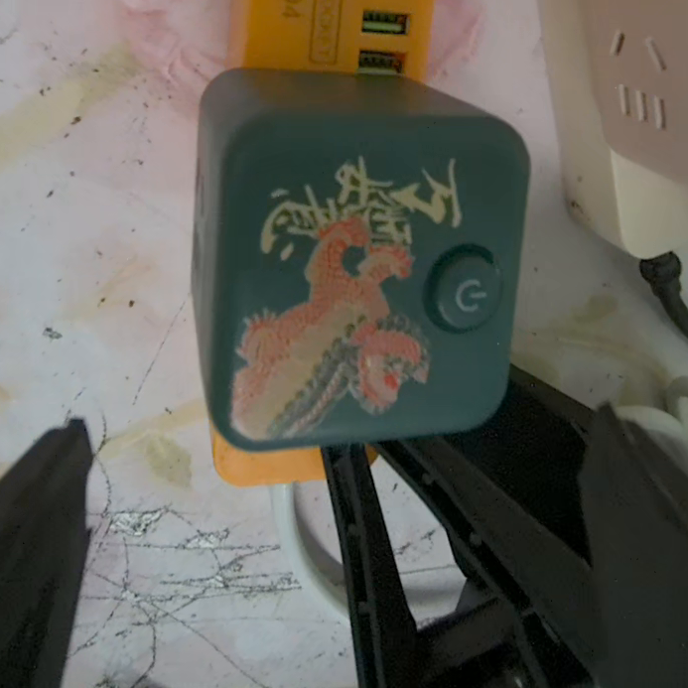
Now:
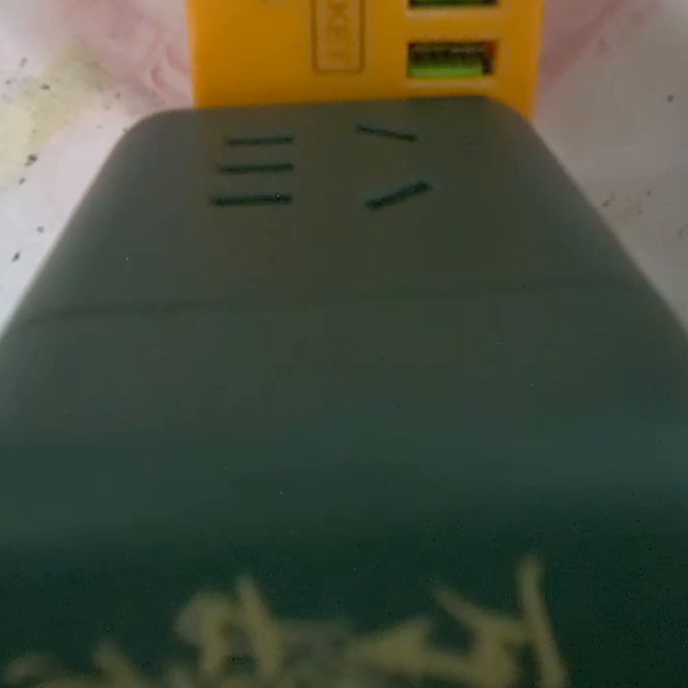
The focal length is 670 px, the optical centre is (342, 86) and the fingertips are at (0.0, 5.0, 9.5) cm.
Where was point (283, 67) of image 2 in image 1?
[294, 55]
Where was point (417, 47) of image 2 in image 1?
[364, 53]
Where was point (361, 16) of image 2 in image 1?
[337, 33]
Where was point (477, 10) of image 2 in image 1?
[395, 36]
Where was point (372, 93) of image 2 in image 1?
[341, 72]
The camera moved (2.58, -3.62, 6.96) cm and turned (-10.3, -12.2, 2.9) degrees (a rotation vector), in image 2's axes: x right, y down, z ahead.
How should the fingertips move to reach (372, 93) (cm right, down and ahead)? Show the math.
Match in image 1: (341, 72)
Lens distortion: small
Without the rotation = (341, 72) rotated by (10.3, 12.2, -2.9) degrees = (484, -56)
Shift in y = -56 - 93 = -149 px
Pixels from centre = -56 - 86 = -142 px
Depth = (focal length × move down - pixels from centre × move ahead) / shift = (670 × (-3.62) - (-142) × 6.96) / (-149) = (-2425.4 - (-988.32)) / (-149) = -1437.08 / (-149) = 9.6 cm
Right of the camera = (x - centre x) × depth / focal length = (372 - 342) × 9.6 / 670 = 0.4 cm
Down from the camera = (y - centre y) × depth / focal length = (93 - 86) × 9.6 / 670 = 0.1 cm
Offset = (right, down, depth) - fingertips = (0.4, 0.1, 9.6) - (0.0, 5.0, 9.5) = (0.4, -4.9, 0.1) cm
Between the fingers? no
